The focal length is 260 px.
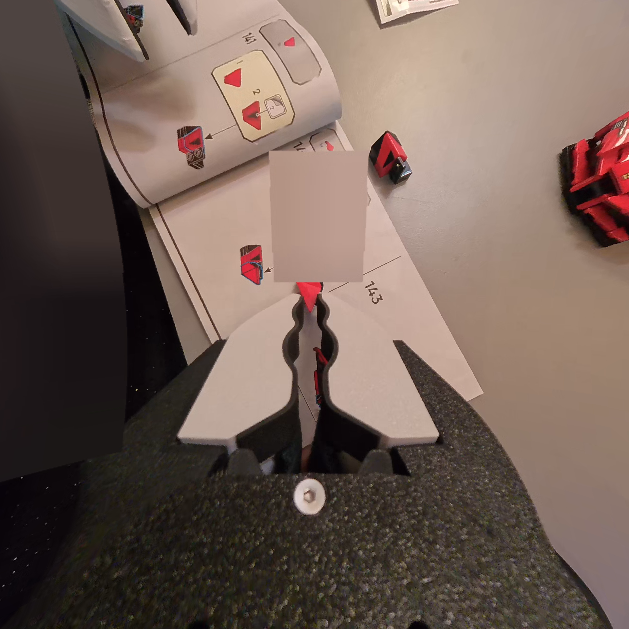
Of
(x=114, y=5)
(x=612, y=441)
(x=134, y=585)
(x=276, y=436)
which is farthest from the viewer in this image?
(x=612, y=441)

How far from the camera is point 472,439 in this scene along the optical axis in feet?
0.211

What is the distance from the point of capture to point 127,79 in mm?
158

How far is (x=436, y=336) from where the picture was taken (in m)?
0.153

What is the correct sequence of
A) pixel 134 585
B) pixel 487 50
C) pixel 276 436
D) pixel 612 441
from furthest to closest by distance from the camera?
pixel 487 50, pixel 612 441, pixel 276 436, pixel 134 585

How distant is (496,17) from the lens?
0.169 meters

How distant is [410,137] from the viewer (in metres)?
0.163

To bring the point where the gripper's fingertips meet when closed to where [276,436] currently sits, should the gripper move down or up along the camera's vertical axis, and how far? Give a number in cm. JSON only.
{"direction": "down", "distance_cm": 4.1}

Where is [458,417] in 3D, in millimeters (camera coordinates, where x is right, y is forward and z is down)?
(38, 70, 27)

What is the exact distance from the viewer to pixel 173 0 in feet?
0.346

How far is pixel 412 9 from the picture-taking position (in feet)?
0.548

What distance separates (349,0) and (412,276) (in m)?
0.185

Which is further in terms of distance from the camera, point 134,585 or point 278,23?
point 278,23

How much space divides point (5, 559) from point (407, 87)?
37.5cm

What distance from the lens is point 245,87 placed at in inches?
5.50

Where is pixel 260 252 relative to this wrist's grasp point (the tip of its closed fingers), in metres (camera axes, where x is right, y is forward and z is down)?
(-0.031, 0.012, -0.028)

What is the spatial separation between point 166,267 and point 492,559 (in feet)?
0.584

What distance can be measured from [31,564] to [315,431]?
0.195m

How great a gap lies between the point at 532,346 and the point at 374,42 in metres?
0.212

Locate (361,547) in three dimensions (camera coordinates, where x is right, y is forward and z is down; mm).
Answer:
(8, 44, 39)

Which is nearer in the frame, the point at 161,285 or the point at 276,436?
the point at 276,436

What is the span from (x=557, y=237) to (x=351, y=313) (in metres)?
0.144

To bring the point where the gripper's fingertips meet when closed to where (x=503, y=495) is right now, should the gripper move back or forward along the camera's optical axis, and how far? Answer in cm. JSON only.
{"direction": "back", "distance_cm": 9.0}

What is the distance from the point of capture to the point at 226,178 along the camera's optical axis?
0.159m

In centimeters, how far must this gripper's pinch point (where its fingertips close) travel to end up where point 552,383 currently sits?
14.5

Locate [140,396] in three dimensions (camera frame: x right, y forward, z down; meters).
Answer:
(-0.109, 0.165, 0.051)

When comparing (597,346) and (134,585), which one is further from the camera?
(597,346)
